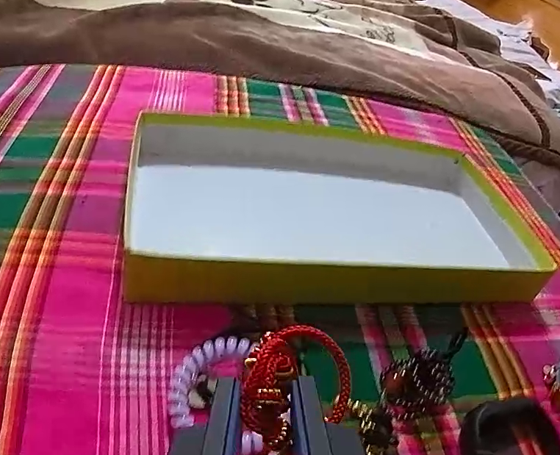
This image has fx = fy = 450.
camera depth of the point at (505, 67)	48.1 in
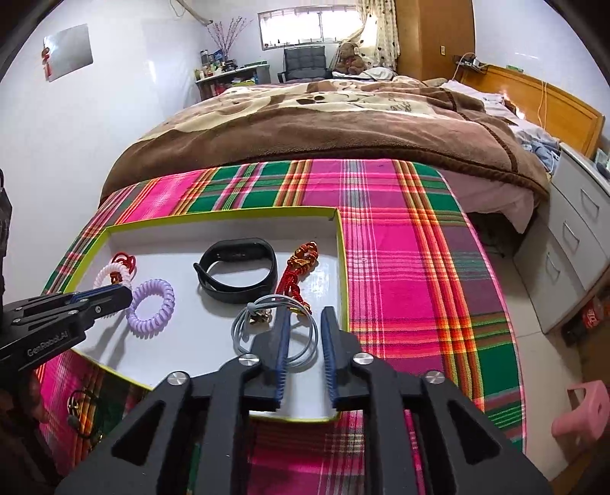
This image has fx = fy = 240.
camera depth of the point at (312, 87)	41.7 in
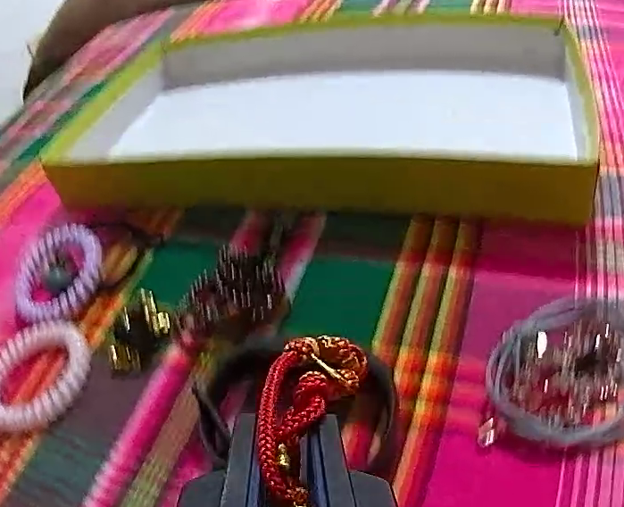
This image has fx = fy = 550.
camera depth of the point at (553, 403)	5.9 in
